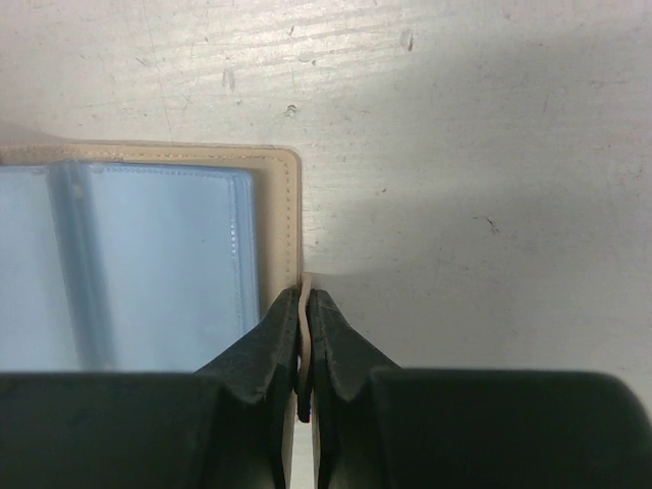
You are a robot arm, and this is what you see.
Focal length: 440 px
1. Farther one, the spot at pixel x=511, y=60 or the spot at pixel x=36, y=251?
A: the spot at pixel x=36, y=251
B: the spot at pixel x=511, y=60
A
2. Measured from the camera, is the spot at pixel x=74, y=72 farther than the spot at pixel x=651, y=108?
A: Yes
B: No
A
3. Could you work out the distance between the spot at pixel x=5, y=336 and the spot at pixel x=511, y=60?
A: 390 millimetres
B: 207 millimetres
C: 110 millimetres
B
